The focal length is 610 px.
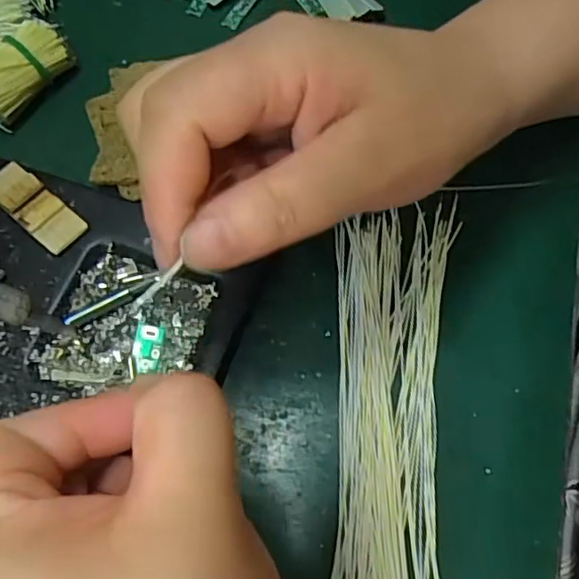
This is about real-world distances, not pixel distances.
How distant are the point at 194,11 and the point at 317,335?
19.1 centimetres

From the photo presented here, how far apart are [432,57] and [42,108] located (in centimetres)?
20.7

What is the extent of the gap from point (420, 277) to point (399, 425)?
0.196 feet

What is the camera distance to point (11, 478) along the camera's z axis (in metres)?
0.140

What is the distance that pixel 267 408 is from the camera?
0.758ft

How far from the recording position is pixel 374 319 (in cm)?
23.7

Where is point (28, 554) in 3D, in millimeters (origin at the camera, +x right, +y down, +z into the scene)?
(-53, 53, 127)

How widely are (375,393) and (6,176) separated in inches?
7.04

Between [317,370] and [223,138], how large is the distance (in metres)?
0.113

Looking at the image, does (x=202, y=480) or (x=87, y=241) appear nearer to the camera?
(x=202, y=480)

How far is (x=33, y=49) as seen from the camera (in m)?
0.279

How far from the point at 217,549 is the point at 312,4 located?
0.274 m

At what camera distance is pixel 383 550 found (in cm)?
20.8

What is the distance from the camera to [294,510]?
0.713 ft

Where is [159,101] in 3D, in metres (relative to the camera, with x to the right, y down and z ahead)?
(-0.031, -0.045, 0.144)

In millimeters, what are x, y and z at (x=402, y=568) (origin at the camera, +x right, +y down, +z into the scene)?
(37, 91, 205)

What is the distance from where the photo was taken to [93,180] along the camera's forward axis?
264 mm

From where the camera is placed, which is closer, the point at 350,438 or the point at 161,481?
the point at 161,481

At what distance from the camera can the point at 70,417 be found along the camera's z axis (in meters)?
0.161

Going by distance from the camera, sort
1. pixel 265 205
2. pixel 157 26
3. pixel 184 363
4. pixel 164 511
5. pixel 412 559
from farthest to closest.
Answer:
pixel 157 26
pixel 184 363
pixel 412 559
pixel 265 205
pixel 164 511

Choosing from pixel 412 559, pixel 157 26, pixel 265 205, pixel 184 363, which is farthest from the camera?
pixel 157 26

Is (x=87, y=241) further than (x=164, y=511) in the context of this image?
Yes

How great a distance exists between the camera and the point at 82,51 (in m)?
0.308
